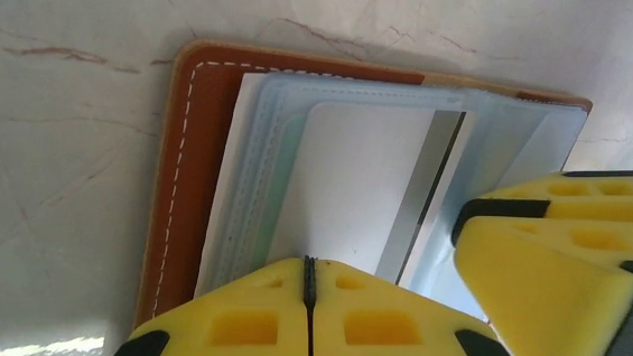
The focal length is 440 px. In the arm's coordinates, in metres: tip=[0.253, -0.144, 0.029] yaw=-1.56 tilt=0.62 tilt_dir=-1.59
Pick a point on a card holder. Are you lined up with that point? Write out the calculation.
Card holder: at (169, 185)
Going straight down, the gripper lands at: (289, 260)
Offset right in the picture ≈ -0.022 m
Offset up in the picture ≈ 0.027 m
Picture right, in the arm's axes = (cos(yaw), sin(yaw)) = (cos(-1.56), sin(-1.56)) = (0.011, -1.000)
Picture up, in the arm's axes = (-sin(yaw), cos(yaw)) = (1.000, 0.011)
Move = offset right × picture right + offset up × picture up = -0.022 × (0.011, -1.000) + 0.027 × (1.000, 0.011) = (0.027, 0.022) m
Target = tip + move = (0.253, -0.144) + (0.027, 0.022) = (0.280, -0.122) m
Distance to move = √(0.027² + 0.022²) = 0.035 m
Lined up (within 0.02 m)? 0.035 ≥ 0.02, so no
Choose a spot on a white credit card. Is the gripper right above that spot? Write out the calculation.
White credit card: at (359, 185)
Going straight down, the gripper lands at: (289, 260)
Offset right in the picture ≈ 0.020 m
Offset up in the picture ≈ 0.012 m
Picture right, in the arm's axes = (cos(yaw), sin(yaw)) = (cos(-1.56), sin(-1.56)) = (0.011, -1.000)
Picture up, in the arm's axes = (-sin(yaw), cos(yaw)) = (1.000, 0.011)
Move = offset right × picture right + offset up × picture up = 0.020 × (0.011, -1.000) + 0.012 × (1.000, 0.011) = (0.012, -0.020) m
Target = tip + move = (0.253, -0.144) + (0.012, -0.020) = (0.265, -0.164) m
Distance to move = √(0.012² + (-0.020)²) = 0.023 m
Lined up (within 0.02 m)? 0.023 ≥ 0.02, so no
